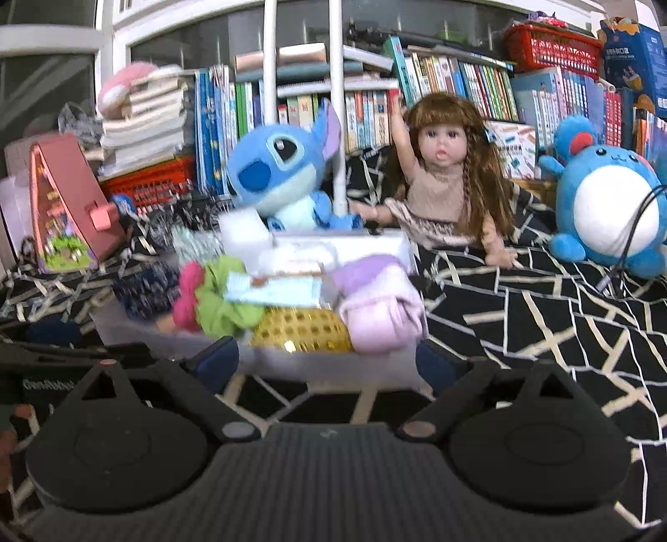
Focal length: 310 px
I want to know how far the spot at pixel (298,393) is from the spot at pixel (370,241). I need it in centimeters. Somewhere around 23.3 cm.
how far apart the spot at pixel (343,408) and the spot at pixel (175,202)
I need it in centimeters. Around 43.7 cm, point to point.
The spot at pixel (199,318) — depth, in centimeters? I'd estimate 23.9 cm.
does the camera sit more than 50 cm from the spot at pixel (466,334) No
